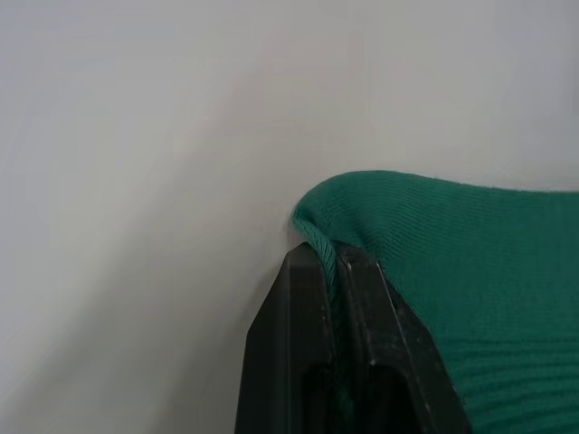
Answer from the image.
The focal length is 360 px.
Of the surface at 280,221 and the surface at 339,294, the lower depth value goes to the surface at 339,294.
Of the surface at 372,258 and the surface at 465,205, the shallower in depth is the surface at 372,258.
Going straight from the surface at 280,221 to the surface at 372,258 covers 0.05m.
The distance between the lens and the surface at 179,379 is 0.10m.
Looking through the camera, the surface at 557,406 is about 0.09m away.
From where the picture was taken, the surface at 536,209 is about 0.11m away.
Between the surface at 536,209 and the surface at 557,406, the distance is 0.05m.
